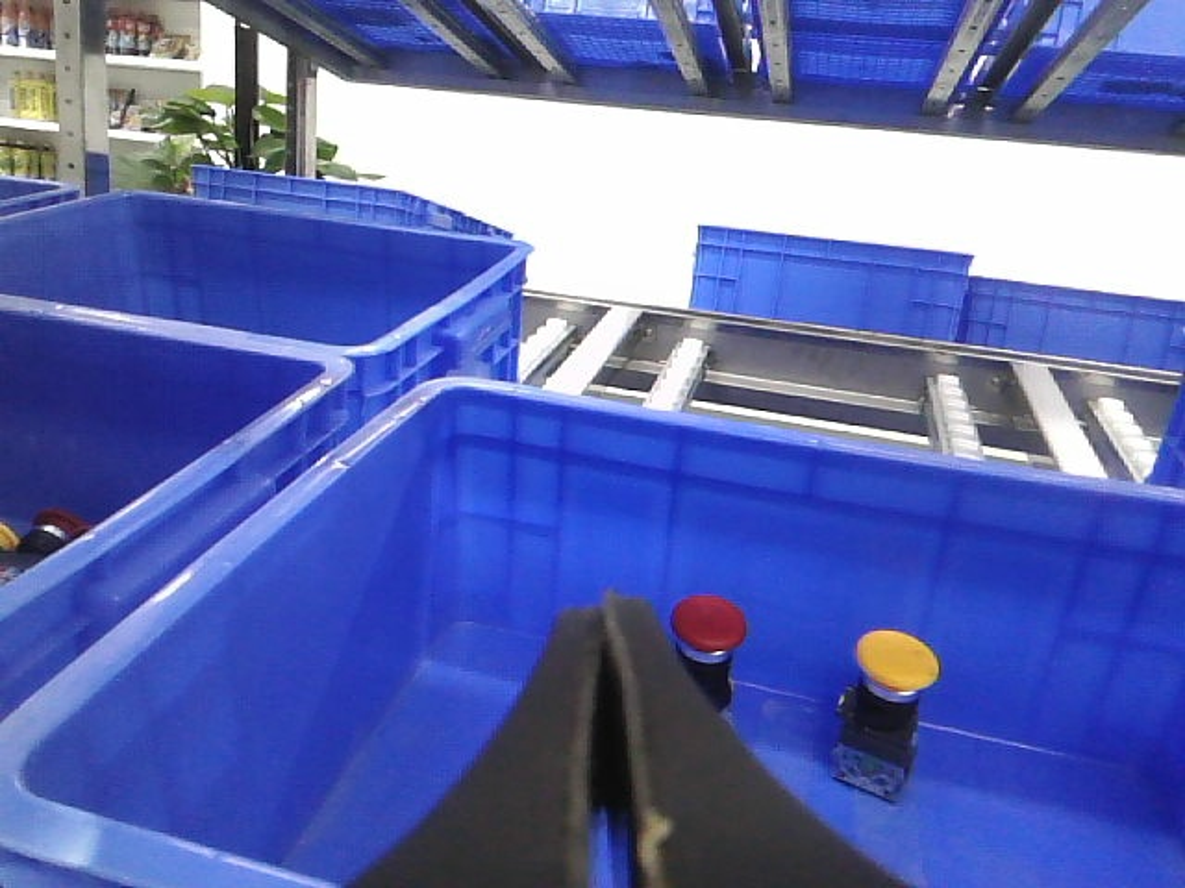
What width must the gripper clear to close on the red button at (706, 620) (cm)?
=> That'd be about 3.6 centimetres.
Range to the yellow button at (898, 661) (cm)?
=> 41.4 centimetres, roughly.
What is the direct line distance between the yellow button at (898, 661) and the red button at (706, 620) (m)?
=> I'd say 0.088 metres.
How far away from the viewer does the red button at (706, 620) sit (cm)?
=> The red button at (706, 620) sits about 43.6 centimetres away.
